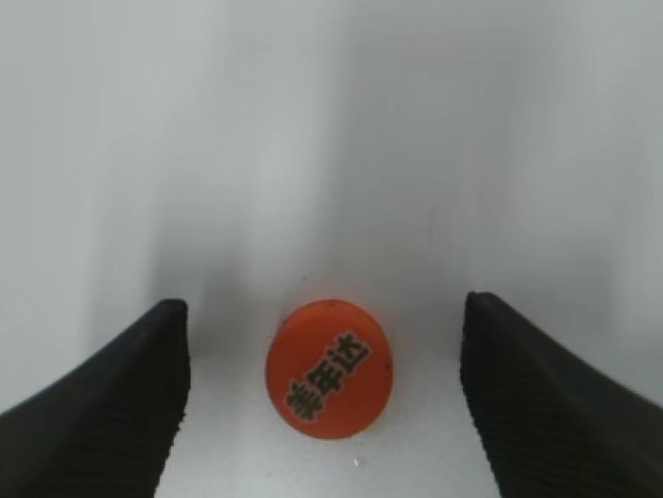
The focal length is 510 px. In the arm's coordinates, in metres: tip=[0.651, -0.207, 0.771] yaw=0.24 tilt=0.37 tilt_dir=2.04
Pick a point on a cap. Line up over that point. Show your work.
Cap: pixel (328, 368)
Going straight down, the gripper lands at: (328, 336)
Error right in the image ≈ 0.001 m
Error up in the image ≈ -0.003 m
Image right, in the arm's axes = (cos(yaw), sin(yaw)) = (cos(0.24), sin(0.24)) = (0.971, 0.238)
Image up, in the arm's axes = (-sin(yaw), cos(yaw)) = (-0.238, 0.971)
Move = error right × image right + error up × image up = 0.001 × (0.971, 0.238) + (-0.003) × (-0.238, 0.971) = (0.002, -0.003) m
Target = tip + move = (0.651, -0.207) + (0.002, -0.003) = (0.653, -0.210) m
Length of the move = √(0.002² + (-0.003)²) = 0.004 m
Lined up to begin with (within 0.02 m)? 0.004 < 0.02, so yes
